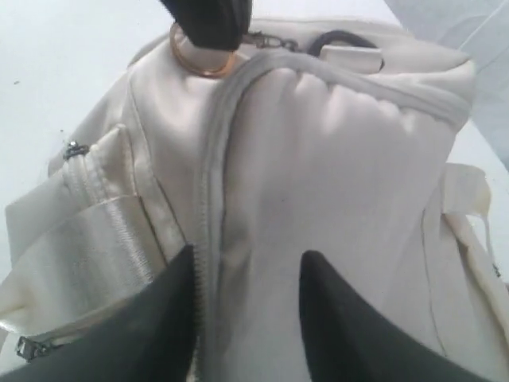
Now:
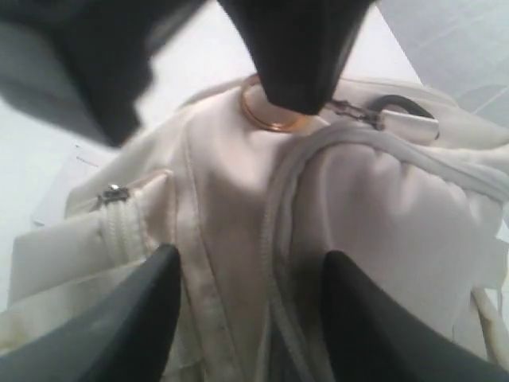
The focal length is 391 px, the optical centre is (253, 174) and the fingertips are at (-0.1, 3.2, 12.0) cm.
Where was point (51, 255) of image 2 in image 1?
[32, 212]
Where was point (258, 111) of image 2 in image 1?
[193, 59]
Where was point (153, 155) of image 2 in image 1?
[109, 113]
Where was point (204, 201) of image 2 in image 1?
[154, 146]
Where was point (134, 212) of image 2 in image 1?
[91, 162]
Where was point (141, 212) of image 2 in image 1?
[98, 162]
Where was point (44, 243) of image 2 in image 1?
[26, 203]
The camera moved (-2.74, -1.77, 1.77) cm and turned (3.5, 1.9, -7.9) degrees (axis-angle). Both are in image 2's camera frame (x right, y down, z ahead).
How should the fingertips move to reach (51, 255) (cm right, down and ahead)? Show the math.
In image 1: (32, 212)
Lens distortion: small
With the camera's turn undone = (32, 212) rotated by (-3.5, -1.9, 7.9) degrees = (8, 205)
Shift in y = 205 - 255 = -50 px
Pixels from centre = 205 - 174 = 31 px
Depth = (focal length × move down - pixels from centre × move ahead) / shift = (391 × (-1.77) - 31 × 1.77) / (-50) = (-692.07 - 54.87) / (-50) = -746.94 / (-50) = 14.9 cm
Right of the camera = (x - centre x) × depth / focal length = (51 - 253) × 14.9 / 391 = -7.7 cm
Down from the camera = (y - centre y) × depth / focal length = (255 - 174) × 14.9 / 391 = 3.1 cm
From the fingertips = (right, down, depth) - fingertips = (-7.7, 3.1, 14.9) - (-0.1, 3.2, 12.0) = (-7.6, -0.1, 2.9) cm
Is that point where the fingertips would close? no
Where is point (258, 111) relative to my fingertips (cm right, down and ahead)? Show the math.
In image 1: (193, 59)
Lens distortion: small
With the camera's turn undone = (193, 59) rotated by (-3.5, -1.9, 7.9) degrees = (195, 76)
Shift in x = 195 - 258 = -63 px
Pixels from centre = 195 - 253 = -58 px
Depth = (focal length × move right - pixels from centre × move ahead) / shift = (391 × (-2.74) - (-58) × 1.77) / (-63) = (-1071.34 - (-102.66)) / (-63) = -968.68 / (-63) = 15.4 cm
Right of the camera = (x - centre x) × depth / focal length = (258 - 253) × 15.4 / 391 = 0.2 cm
Down from the camera = (y - centre y) × depth / focal length = (111 - 174) × 15.4 / 391 = -2.5 cm
From the fingertips = (right, down, depth) - fingertips = (0.2, -2.5, 15.4) - (-0.1, 3.2, 12.0) = (0.3, -5.7, 3.4) cm
Is that point where the fingertips would close? no
